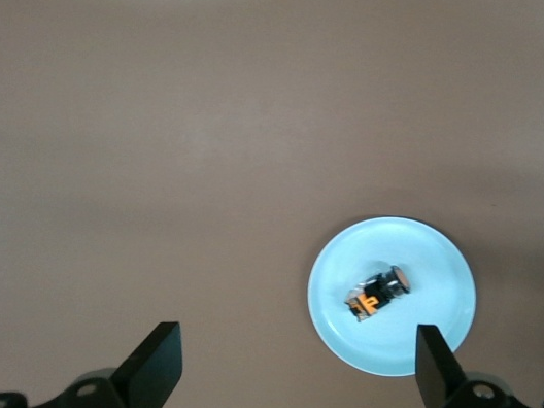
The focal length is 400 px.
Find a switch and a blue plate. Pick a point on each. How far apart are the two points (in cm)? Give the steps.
Switch: pixel (377, 293), depth ≈ 42.8 cm
Blue plate: pixel (404, 241), depth ≈ 44.9 cm
Gap in the image plane ≈ 6.2 cm
Depth gap = 44.9 - 42.8 = 2.1 cm
Straight-line distance = sqrt(gap in the image plane^2 + depth gap^2) = sqrt(6.2^2 + 2.1^2) = 6.5 cm
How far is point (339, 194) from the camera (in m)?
0.461
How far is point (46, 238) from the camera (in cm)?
51.5
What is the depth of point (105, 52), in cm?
47.9
